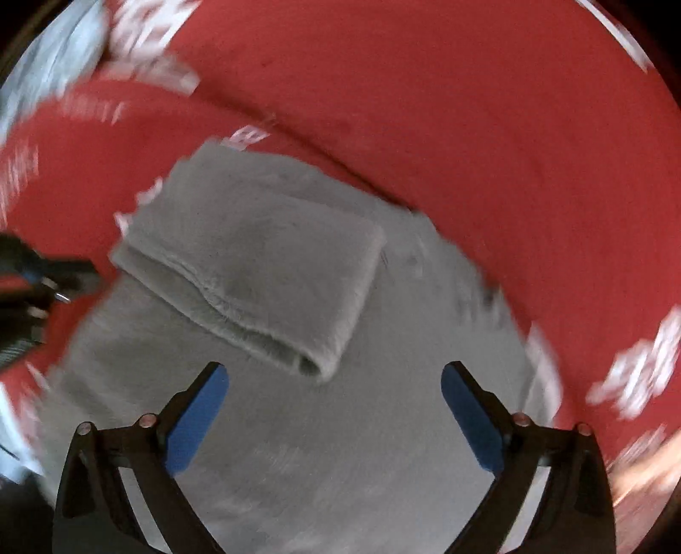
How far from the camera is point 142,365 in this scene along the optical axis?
132 millimetres

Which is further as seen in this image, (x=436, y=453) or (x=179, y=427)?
(x=436, y=453)

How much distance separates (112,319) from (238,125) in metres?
0.201

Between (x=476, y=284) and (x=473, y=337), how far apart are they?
0.189 feet

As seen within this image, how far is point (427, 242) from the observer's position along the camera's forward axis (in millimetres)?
236

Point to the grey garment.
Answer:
(264,273)

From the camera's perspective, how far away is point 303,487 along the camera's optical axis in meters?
0.135

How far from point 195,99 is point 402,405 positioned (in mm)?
368

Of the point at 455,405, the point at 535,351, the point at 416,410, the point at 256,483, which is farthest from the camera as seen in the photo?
the point at 535,351

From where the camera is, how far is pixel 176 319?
151 millimetres

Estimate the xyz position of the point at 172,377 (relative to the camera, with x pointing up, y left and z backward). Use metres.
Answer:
(-0.060, 0.103, -0.137)

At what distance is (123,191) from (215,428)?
19.1 centimetres

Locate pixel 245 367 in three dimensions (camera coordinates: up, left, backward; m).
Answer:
(-0.053, 0.057, -0.157)

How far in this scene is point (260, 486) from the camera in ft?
0.414

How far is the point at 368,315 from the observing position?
0.196 m

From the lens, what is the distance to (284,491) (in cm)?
12.9

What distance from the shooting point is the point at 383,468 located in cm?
15.4

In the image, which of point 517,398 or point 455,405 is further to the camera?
point 517,398
